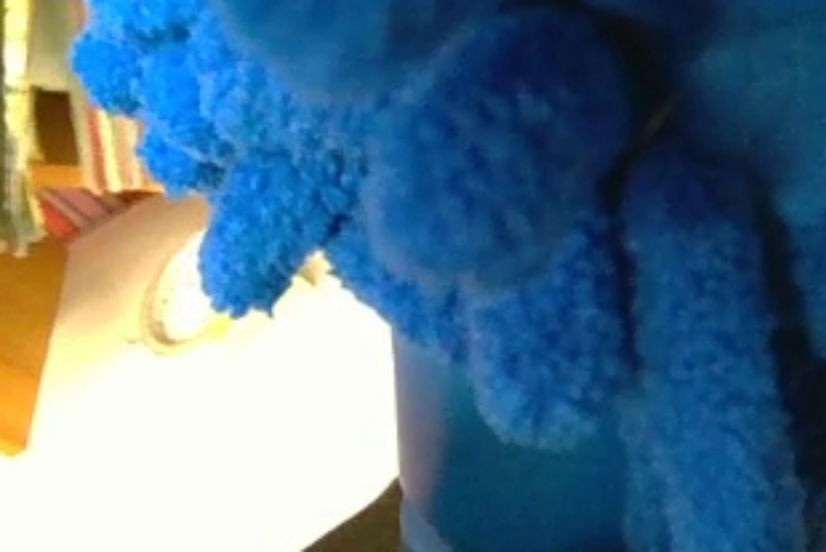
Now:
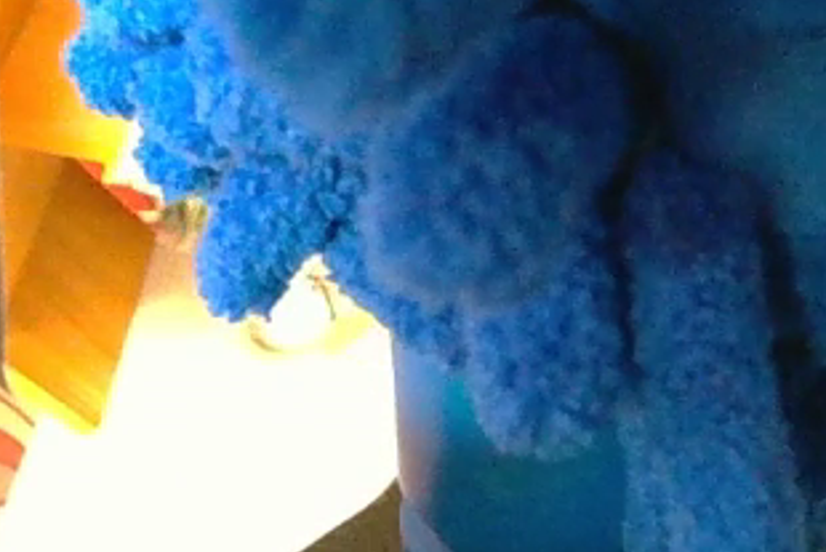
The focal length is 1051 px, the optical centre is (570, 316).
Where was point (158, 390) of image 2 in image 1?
[76, 401]
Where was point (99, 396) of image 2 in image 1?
[23, 417]
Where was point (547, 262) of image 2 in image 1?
moved
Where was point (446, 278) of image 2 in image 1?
moved
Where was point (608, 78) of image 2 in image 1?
moved
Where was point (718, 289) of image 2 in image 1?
moved
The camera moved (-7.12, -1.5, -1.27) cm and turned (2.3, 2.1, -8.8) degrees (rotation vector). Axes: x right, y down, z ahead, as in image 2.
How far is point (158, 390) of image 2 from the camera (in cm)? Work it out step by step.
Match in image 1: (76, 401)
Lens distortion: small
Without the rotation = (76, 401) rotated by (-2.3, -2.1, 8.8) degrees = (16, 364)
Parallax in x = 16 - 158 = -142 px
Pixels from centre = 16 - 570 = -554 px
Depth = (focal length * move right - pixels from centre * move ahead) / parallax = (1051 * (-7.12) - (-554) * (-1.27)) / (-142) = (-7483.12 - 703.58) / (-142) = -8186.7 / (-142) = 57.7 cm
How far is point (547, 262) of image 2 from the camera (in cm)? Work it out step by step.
Match in image 1: it moved, so can't triangulate
Depth by eye ~ 5.8 cm
